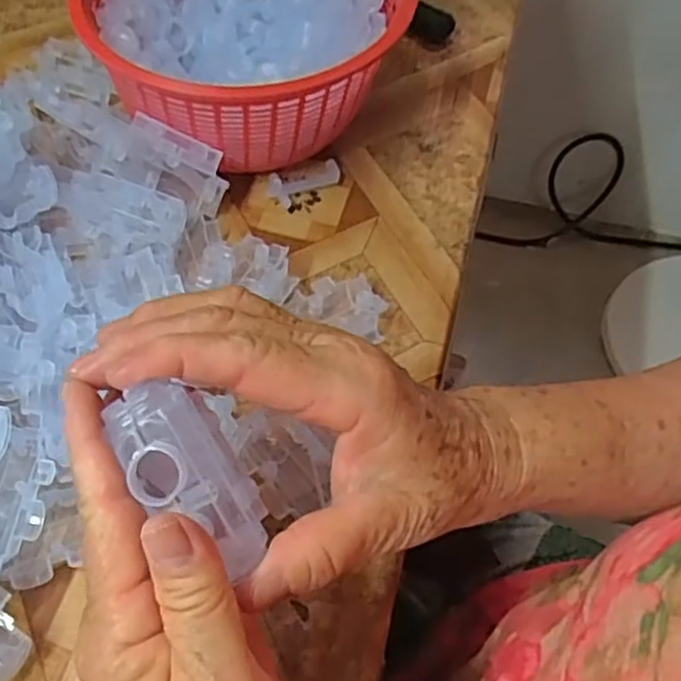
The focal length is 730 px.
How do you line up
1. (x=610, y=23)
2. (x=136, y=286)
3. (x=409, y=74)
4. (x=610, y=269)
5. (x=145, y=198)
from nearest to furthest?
(x=136, y=286) < (x=145, y=198) < (x=409, y=74) < (x=610, y=23) < (x=610, y=269)

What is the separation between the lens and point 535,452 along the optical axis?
0.952 ft

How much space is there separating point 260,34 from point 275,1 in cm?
2.7

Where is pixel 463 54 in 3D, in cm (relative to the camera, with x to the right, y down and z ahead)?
(7.7, -18.8, 54.0)

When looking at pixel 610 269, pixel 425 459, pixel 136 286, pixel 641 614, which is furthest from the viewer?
pixel 610 269

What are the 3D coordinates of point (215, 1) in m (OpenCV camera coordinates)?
(-0.081, -0.207, 0.475)

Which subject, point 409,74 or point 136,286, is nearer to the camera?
point 136,286

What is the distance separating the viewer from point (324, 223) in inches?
17.03

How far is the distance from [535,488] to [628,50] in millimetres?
1196

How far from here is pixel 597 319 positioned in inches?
56.15

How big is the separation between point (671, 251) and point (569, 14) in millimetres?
484

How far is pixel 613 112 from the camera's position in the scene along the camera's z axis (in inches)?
54.87

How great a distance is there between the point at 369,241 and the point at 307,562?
23.7cm

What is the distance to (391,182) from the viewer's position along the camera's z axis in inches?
18.15

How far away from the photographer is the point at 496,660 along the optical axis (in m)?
0.36

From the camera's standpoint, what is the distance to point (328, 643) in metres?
0.29

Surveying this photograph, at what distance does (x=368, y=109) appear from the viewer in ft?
1.64

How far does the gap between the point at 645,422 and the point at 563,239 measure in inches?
48.84

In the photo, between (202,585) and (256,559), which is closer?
(202,585)

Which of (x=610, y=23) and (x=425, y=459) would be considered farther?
(x=610, y=23)

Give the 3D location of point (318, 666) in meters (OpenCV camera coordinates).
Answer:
(-0.010, 0.133, 0.286)

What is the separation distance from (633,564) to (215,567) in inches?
7.15

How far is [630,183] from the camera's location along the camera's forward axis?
1.48 meters
